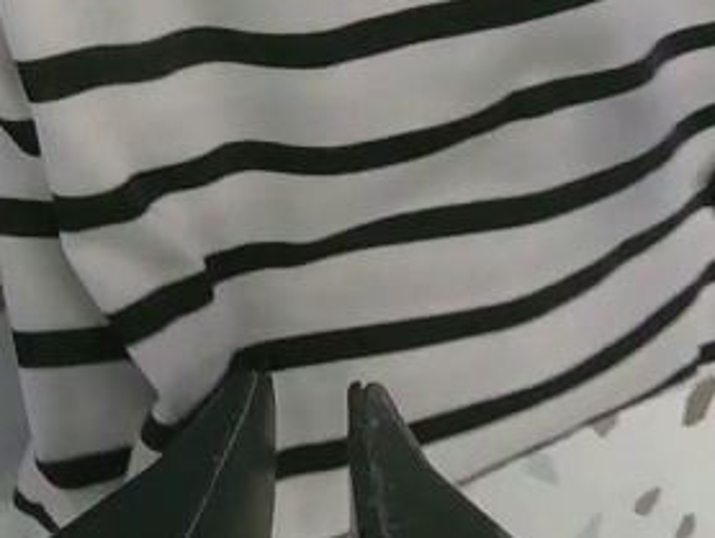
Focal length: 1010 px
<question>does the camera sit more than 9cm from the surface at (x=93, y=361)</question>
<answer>Yes</answer>
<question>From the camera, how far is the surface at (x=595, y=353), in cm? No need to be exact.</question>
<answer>22cm</answer>
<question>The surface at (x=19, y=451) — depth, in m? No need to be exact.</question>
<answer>0.16m</answer>
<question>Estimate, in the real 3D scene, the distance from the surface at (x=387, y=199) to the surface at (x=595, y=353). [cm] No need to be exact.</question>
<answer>7cm</answer>
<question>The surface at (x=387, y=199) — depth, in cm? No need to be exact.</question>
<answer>18cm</answer>
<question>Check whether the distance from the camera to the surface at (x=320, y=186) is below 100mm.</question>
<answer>No</answer>
